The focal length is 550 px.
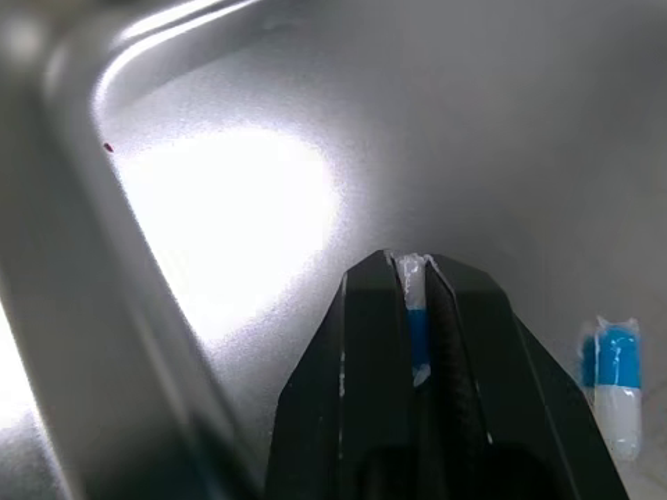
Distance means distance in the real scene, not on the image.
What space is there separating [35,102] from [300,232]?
0.198ft

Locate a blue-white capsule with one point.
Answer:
(413, 327)

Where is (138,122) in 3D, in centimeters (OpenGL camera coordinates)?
(-4.4, 2.8, -12.2)

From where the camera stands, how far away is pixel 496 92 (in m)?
0.126

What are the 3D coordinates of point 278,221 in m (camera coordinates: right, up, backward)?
(-0.012, 0.006, -0.115)

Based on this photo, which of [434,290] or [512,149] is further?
[512,149]

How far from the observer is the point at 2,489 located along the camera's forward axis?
7.4 centimetres

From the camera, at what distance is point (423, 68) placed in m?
0.128

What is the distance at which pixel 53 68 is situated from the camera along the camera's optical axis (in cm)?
11.6

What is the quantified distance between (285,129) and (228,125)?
0.042 feet

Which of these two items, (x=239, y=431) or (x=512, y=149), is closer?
(x=239, y=431)

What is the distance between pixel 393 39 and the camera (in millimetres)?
131

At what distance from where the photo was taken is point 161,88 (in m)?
0.126

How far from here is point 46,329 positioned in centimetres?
8.7

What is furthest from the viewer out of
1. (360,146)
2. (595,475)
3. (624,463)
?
(360,146)

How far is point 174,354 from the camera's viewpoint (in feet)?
0.331

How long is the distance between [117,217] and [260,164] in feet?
0.102

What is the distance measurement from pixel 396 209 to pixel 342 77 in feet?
0.118
